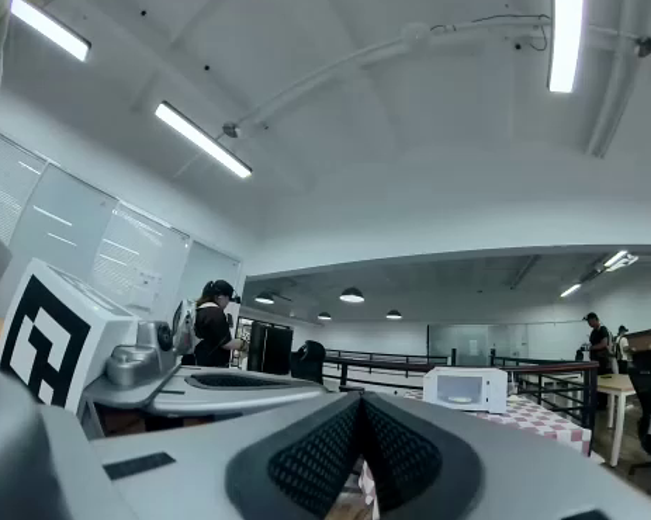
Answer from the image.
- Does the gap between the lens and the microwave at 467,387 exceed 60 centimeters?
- yes
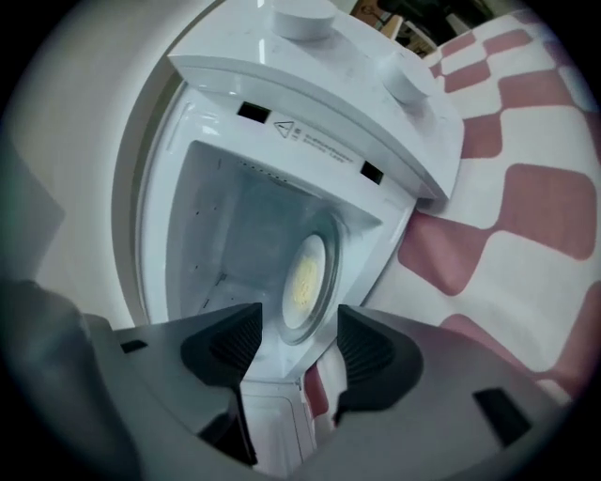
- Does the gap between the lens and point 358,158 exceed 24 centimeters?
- no
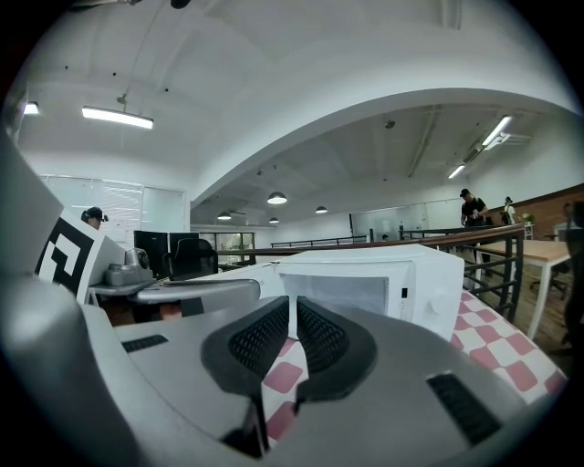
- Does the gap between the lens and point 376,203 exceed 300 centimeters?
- yes
